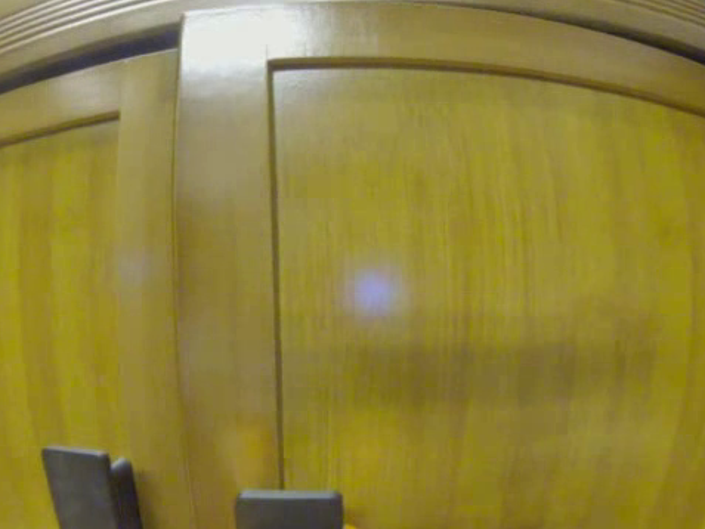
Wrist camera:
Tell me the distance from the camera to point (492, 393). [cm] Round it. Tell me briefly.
The range from the camera to point (492, 393) is 14 centimeters.
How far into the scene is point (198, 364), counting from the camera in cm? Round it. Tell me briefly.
The depth at point (198, 364) is 14 centimeters.
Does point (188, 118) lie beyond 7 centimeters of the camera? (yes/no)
Yes
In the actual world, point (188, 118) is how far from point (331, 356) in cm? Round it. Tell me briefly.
As the crow flies, point (188, 118) to point (331, 356) is 10 centimeters.
